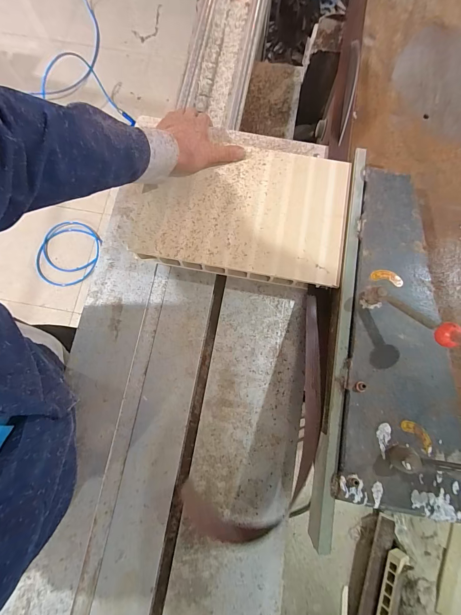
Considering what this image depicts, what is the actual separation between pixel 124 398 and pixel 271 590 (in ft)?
1.118

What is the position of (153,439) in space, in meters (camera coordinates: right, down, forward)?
(-0.119, 0.204, 0.457)

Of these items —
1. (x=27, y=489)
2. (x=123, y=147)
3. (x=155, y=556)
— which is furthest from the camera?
(x=155, y=556)

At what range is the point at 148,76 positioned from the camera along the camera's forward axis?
170.6cm

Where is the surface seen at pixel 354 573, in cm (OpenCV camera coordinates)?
(46.9, 100.4, 111.6)

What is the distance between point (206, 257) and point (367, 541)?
4.225ft

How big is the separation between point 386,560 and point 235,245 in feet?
4.182

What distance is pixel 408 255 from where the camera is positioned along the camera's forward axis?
1.528 feet

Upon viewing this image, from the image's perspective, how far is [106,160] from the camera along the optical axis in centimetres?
36.4

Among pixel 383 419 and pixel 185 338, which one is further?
pixel 185 338

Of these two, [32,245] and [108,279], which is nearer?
[108,279]

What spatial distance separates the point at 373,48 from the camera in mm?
627

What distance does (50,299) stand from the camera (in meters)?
1.356

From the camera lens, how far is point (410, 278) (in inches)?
18.03

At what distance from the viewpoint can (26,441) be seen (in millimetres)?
289

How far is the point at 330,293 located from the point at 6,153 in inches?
17.01

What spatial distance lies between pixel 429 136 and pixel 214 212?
0.457 m

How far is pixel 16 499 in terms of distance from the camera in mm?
260

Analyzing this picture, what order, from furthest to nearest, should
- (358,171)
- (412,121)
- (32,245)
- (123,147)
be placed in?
1. (32,245)
2. (412,121)
3. (358,171)
4. (123,147)

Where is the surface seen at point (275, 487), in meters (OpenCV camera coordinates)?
(0.067, 0.266, 0.438)

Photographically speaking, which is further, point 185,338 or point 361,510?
point 361,510

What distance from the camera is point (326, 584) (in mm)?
1103

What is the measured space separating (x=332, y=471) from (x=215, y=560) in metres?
0.210
